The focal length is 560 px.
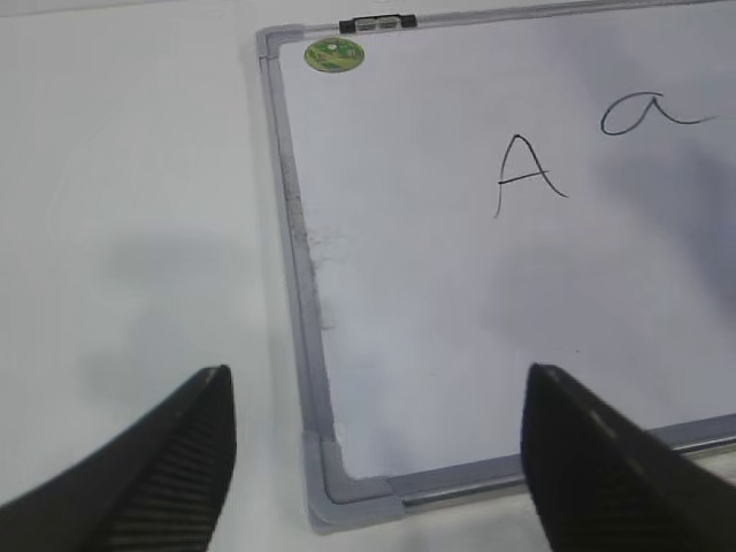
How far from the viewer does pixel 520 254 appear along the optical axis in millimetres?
380

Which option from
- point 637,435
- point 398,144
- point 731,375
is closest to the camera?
point 637,435

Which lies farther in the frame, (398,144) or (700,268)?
(398,144)

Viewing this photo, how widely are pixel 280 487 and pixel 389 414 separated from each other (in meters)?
0.068

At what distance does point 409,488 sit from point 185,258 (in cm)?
20.4

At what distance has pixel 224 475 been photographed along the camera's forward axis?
113mm

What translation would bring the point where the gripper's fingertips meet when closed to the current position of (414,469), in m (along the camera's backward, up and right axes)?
(-0.176, -0.079, 0.022)

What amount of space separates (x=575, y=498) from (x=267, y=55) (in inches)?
18.97

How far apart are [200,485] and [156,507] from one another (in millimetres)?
18

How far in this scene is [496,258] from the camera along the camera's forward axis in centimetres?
37.9

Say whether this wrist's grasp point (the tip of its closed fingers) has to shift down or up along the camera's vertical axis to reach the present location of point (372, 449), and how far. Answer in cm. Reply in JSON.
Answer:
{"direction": "down", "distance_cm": 7.1}

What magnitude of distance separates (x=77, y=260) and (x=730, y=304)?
1.383 feet

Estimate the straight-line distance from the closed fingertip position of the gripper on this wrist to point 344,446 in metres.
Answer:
0.196

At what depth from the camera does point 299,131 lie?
0.449 metres

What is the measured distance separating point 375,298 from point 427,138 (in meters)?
0.155

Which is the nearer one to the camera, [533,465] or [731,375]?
[533,465]

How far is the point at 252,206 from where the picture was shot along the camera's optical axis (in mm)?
405

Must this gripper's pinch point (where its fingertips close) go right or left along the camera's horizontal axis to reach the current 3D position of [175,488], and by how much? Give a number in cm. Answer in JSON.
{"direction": "left", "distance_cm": 3.2}

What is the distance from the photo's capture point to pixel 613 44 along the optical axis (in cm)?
52.4

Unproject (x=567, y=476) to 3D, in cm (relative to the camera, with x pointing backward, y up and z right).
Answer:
(-9.7, -3.7, 3.4)

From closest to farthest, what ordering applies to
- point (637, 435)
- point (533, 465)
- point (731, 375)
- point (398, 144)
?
point (637, 435) < point (533, 465) < point (731, 375) < point (398, 144)

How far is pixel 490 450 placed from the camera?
0.996 ft

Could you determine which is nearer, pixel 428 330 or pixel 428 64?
pixel 428 330

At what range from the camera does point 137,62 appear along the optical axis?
1.644ft

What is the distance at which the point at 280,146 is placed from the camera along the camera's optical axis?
1.444 ft

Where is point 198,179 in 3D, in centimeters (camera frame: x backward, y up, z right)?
(-41.9, 5.7, -12.6)

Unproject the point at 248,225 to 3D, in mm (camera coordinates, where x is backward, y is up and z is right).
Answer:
(-394, 22, -83)
